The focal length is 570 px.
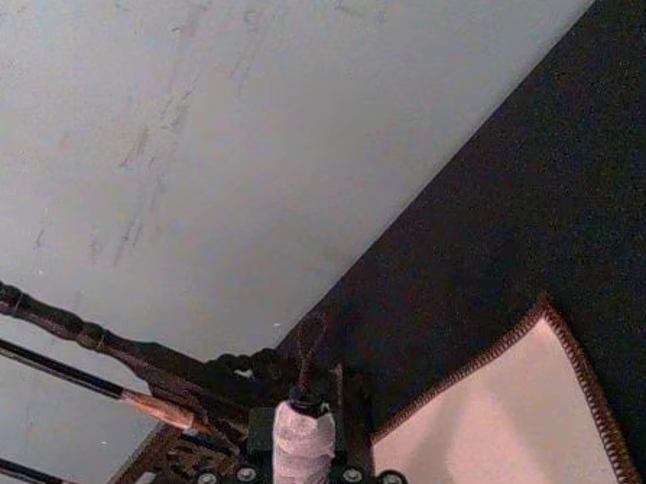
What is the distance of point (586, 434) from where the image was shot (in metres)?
0.208

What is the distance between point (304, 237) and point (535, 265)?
0.195 metres

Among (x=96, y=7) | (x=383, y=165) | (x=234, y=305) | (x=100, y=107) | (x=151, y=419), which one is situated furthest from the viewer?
(x=151, y=419)

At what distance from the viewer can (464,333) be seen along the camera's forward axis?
29.2 cm

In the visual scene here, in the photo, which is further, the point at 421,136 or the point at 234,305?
the point at 234,305

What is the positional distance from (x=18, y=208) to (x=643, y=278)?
1.302 ft

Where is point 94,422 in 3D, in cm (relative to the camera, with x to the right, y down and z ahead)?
(-25.0, 19.8, 60.0)

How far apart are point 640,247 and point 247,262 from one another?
0.932ft

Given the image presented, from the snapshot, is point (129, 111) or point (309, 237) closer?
point (129, 111)

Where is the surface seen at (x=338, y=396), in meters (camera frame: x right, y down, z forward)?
(0.008, 0.087, 0.323)

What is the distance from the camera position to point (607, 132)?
0.871ft

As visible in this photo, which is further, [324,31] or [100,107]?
[100,107]

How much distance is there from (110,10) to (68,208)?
0.158m

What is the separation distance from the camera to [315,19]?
32.4 cm

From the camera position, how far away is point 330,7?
320 millimetres

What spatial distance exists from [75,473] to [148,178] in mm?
474

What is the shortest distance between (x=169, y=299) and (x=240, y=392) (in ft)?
0.689

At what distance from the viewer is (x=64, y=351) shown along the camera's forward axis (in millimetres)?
520

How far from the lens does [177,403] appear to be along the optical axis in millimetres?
278

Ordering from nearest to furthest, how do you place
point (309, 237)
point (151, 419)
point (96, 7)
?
point (96, 7) < point (309, 237) < point (151, 419)

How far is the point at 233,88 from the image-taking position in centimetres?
35.0

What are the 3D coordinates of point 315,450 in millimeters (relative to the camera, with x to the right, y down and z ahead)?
(-2, 47, 128)

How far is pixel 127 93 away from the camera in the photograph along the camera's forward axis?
1.150 ft
